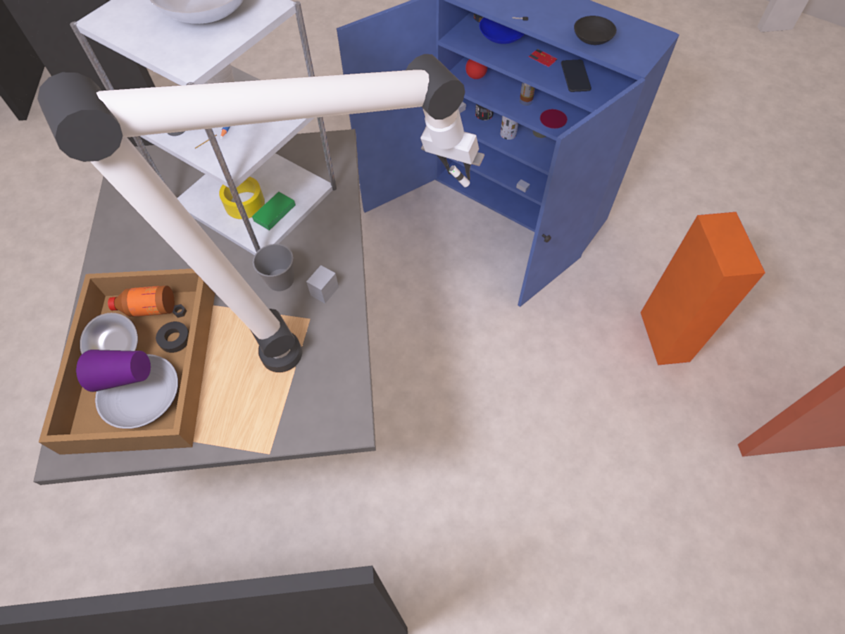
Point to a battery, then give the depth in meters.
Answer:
(459,176), 1.147 meters

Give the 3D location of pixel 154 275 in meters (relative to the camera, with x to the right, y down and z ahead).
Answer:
(-0.584, -0.090, 1.303)

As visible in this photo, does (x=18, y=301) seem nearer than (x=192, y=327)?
No

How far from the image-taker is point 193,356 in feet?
3.980

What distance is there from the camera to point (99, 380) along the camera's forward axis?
1.132m

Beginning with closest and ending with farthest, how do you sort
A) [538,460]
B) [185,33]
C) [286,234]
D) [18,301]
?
[185,33]
[286,234]
[538,460]
[18,301]

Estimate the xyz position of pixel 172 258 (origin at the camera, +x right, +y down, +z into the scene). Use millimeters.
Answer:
(-593, -139, 1416)

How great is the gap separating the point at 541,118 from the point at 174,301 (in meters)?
1.442

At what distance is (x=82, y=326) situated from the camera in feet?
4.123

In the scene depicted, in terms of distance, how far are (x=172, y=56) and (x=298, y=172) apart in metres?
0.524

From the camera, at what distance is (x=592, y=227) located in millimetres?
2370

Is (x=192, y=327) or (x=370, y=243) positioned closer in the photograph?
(x=192, y=327)

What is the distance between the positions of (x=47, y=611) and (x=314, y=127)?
8.310 ft

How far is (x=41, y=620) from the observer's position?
27.54 inches

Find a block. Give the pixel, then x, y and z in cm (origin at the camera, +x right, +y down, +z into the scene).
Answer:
(322, 284), at (-21.7, -7.1, 130.5)

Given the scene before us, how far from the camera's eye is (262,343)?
1164 millimetres

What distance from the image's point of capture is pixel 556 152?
1660 mm

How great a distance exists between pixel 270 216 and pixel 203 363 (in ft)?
1.278

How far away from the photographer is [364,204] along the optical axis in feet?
8.446
